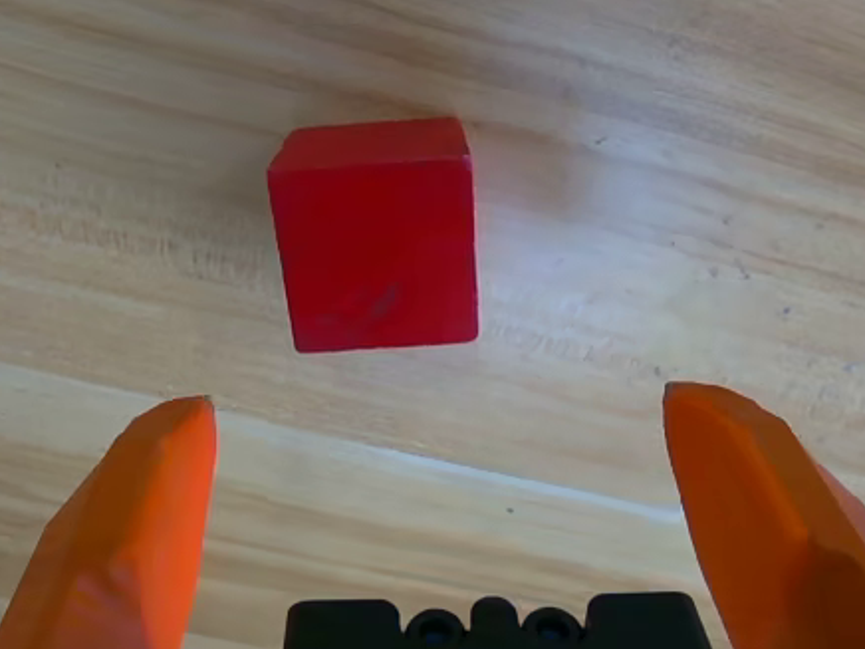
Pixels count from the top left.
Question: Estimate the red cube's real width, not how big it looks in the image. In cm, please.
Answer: Around 3.9 cm

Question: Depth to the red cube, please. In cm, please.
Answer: Around 15.5 cm

